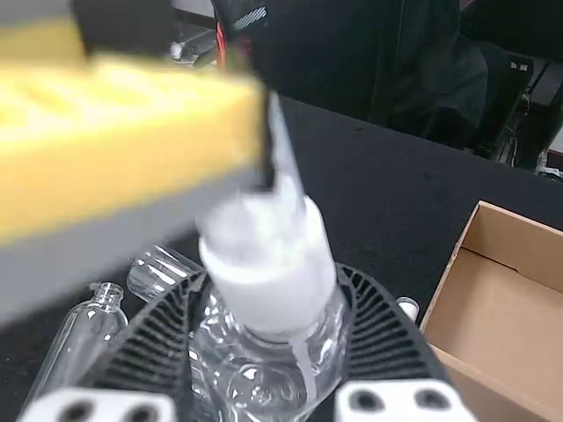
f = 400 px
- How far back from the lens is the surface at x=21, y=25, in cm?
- 6.9cm
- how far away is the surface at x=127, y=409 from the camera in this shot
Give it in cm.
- 7.3cm
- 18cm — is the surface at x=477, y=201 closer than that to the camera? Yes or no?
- No
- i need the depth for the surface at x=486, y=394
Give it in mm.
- 215mm
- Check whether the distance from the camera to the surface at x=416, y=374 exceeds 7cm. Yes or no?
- Yes
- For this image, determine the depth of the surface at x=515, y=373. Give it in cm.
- 26.1cm
